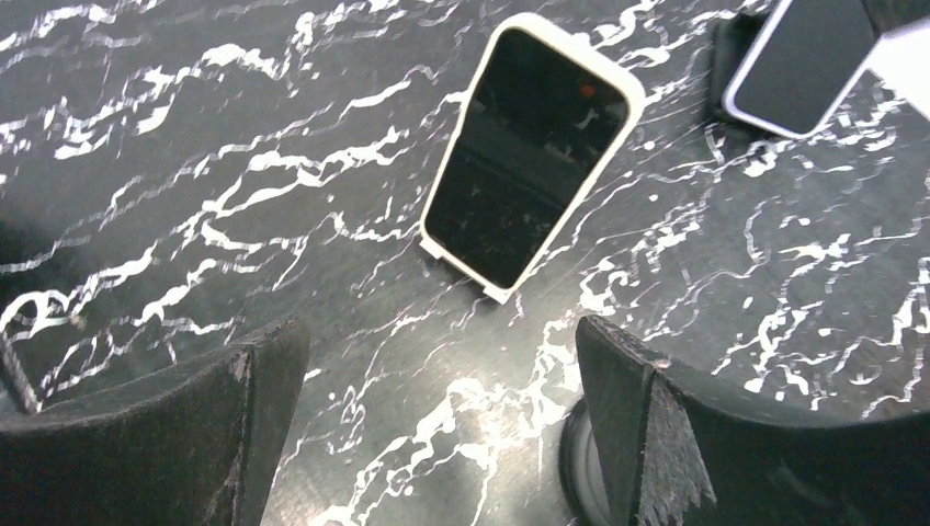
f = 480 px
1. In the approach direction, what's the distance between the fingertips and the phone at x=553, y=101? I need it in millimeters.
113 mm
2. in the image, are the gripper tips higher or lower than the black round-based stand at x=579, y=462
higher
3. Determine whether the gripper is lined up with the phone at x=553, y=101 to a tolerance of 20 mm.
no
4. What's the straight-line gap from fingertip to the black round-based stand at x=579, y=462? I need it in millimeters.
179 mm
